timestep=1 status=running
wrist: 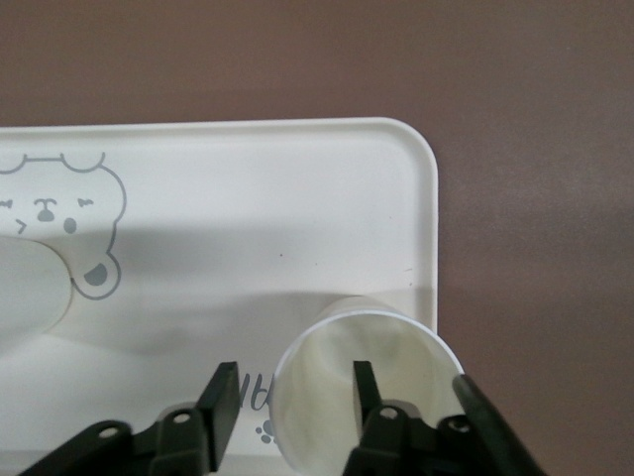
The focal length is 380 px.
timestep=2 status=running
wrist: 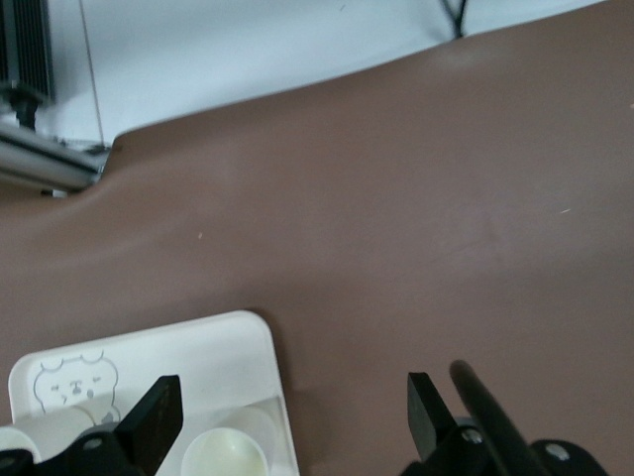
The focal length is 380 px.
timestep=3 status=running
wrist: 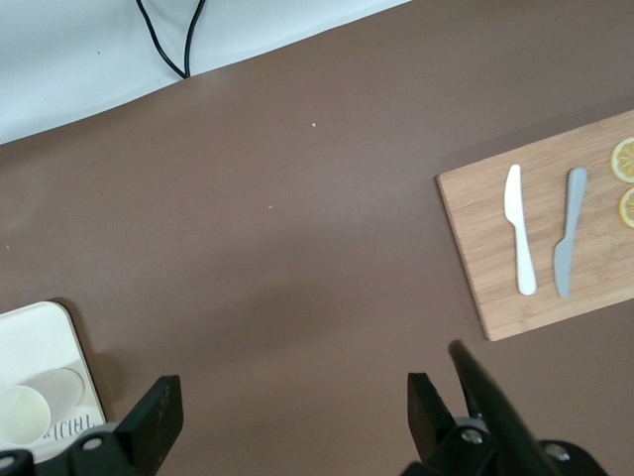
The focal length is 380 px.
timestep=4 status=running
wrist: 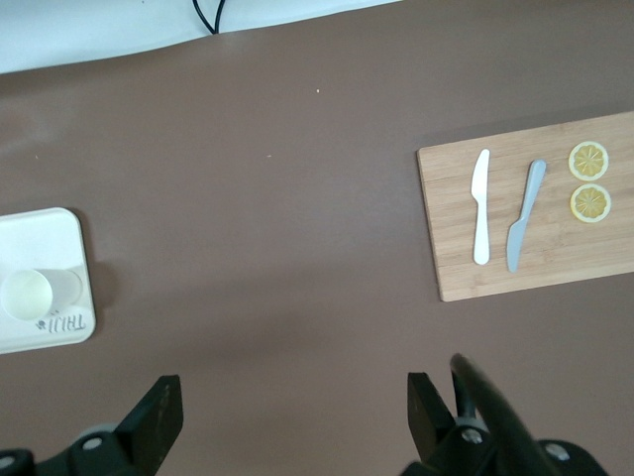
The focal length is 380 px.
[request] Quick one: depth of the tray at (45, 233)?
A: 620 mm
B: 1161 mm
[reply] A: 620 mm
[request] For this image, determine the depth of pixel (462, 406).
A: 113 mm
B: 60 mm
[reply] A: 113 mm
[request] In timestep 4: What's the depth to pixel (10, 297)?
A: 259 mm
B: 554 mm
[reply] B: 554 mm
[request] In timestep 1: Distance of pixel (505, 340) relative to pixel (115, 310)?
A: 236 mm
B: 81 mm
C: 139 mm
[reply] A: 236 mm
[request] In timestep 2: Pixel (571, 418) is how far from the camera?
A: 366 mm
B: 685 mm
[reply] A: 366 mm
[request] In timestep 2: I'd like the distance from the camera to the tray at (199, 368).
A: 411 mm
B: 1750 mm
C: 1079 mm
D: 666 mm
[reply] A: 411 mm
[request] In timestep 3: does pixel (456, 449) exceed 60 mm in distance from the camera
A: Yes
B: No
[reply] A: Yes
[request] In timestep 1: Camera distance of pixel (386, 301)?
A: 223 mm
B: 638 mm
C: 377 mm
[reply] A: 223 mm
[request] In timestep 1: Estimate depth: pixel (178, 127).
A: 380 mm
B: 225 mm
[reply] B: 225 mm
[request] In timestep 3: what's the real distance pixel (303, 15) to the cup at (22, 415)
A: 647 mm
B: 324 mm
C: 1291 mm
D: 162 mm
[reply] A: 647 mm
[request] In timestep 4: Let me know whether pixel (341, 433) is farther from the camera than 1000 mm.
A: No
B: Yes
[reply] A: No
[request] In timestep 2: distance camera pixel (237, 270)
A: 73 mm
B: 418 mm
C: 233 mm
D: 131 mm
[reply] B: 418 mm
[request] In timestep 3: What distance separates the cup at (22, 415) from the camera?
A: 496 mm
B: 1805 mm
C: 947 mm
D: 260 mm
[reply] A: 496 mm
